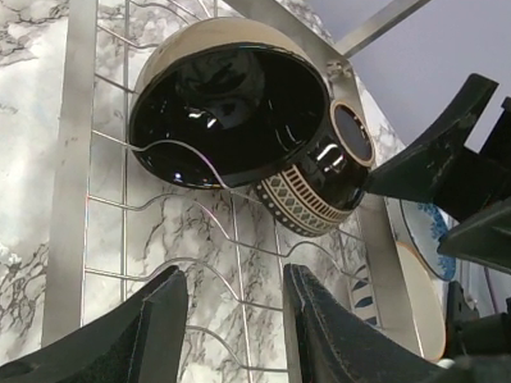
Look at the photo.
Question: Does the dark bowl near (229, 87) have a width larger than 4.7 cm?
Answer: yes

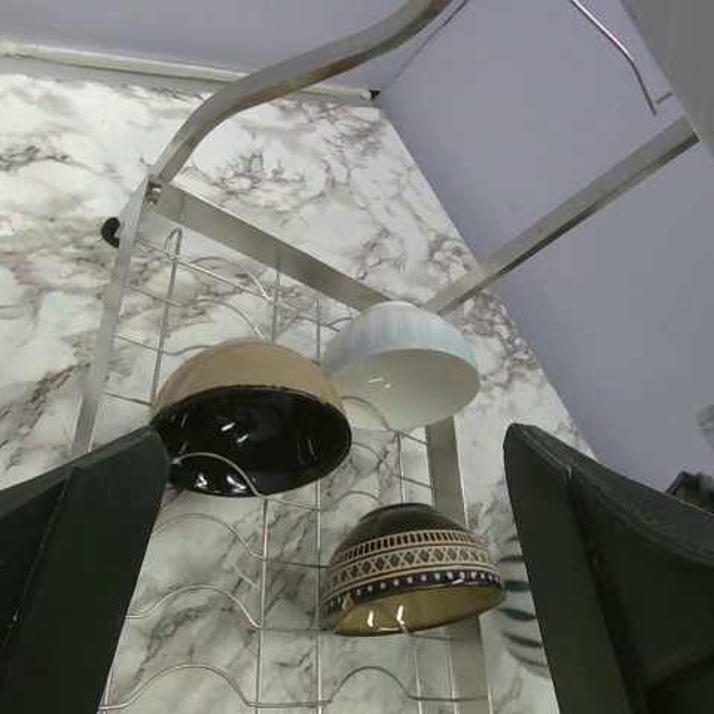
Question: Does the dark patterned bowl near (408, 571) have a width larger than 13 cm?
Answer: no

